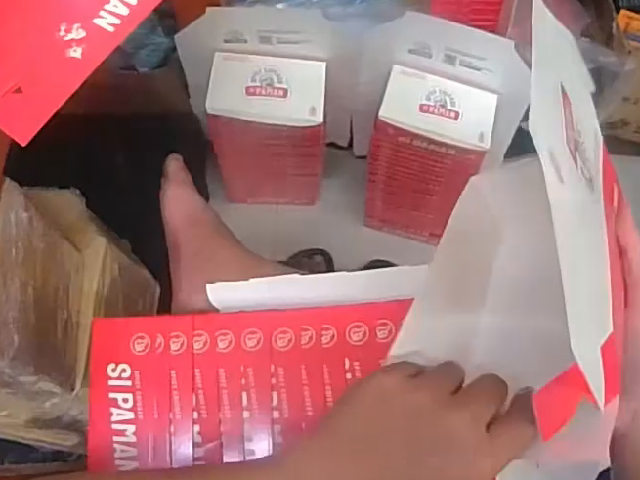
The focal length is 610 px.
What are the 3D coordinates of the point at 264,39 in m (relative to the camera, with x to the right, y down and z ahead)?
(-0.082, -0.302, 0.875)

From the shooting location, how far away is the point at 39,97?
1.202 feet

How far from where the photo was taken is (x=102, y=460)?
437 millimetres

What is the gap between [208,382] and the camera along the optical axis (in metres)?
0.453

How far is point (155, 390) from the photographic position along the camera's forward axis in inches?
17.84

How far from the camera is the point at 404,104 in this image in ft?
2.928

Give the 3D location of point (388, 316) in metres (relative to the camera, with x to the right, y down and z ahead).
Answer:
(0.053, 0.059, 0.461)

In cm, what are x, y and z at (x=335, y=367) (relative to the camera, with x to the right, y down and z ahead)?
(1.2, 9.6, 45.0)

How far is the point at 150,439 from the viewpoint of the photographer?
44.1cm

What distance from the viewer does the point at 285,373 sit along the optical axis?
17.77 inches

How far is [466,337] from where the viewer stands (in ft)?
1.331

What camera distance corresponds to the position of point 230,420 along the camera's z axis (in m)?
0.442
